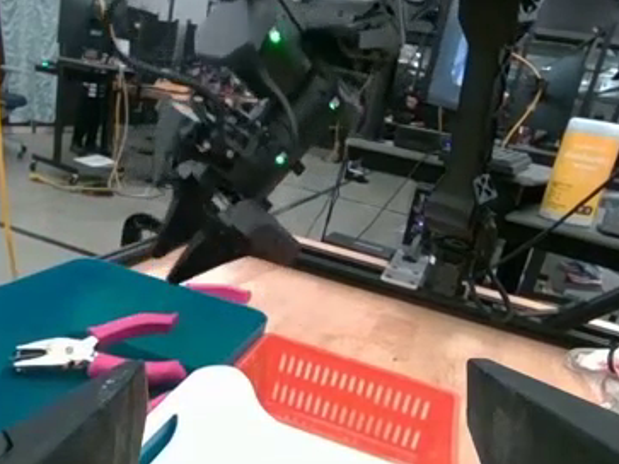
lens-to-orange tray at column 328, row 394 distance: 0.448 m
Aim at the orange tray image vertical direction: down
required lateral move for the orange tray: right
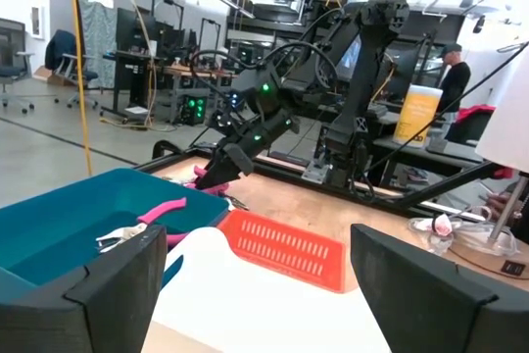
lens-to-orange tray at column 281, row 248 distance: 0.442 m
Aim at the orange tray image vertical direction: down
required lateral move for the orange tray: right
